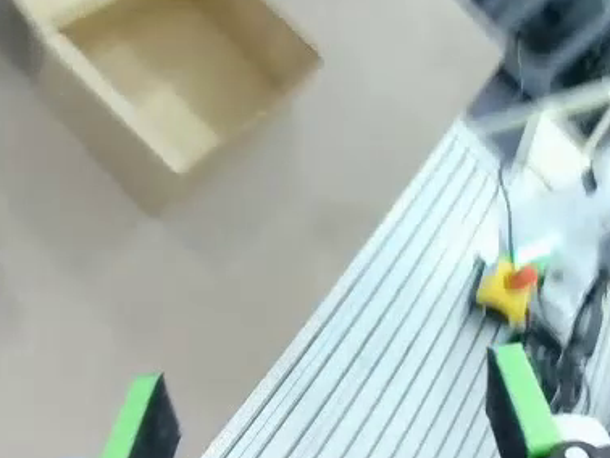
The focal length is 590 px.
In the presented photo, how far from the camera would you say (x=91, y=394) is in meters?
0.458

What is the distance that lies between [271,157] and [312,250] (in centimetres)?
11.3

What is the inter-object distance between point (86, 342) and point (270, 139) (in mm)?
307

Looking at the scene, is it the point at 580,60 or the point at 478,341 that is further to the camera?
the point at 580,60

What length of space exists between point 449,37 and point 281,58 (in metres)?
0.389

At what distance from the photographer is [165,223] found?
0.553 meters

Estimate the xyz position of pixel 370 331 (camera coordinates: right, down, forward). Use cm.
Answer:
(8.9, 14.0, 78.9)

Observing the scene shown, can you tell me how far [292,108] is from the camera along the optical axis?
2.255 ft

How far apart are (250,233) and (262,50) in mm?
222

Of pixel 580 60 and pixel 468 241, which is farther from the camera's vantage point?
pixel 580 60

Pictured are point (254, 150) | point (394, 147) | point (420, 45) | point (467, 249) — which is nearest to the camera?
point (254, 150)

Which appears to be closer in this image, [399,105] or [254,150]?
[254,150]

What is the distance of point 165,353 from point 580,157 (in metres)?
1.210

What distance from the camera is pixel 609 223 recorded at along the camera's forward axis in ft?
2.747

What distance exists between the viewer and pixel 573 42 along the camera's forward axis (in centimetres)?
223.1

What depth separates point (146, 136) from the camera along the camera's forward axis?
478 millimetres

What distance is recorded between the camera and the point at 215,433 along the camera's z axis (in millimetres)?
497

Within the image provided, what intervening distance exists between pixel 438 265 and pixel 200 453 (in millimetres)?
528

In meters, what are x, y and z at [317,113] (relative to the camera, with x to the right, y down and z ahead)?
(0.014, -0.139, 0.701)

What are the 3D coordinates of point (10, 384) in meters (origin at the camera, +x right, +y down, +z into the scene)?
(-0.241, 0.129, 0.427)

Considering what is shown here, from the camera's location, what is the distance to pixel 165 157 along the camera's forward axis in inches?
18.91

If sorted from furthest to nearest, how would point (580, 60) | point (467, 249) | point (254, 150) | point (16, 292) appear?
1. point (580, 60)
2. point (467, 249)
3. point (254, 150)
4. point (16, 292)

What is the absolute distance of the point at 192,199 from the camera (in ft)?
1.896
